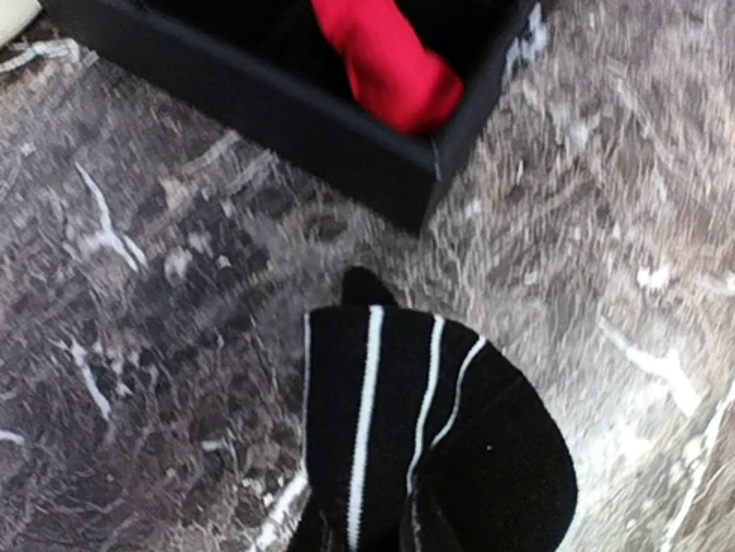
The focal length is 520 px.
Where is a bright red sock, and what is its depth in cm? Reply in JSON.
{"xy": [400, 81], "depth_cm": 18.9}
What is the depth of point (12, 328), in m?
0.219
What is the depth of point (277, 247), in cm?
22.6
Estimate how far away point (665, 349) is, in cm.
20.7
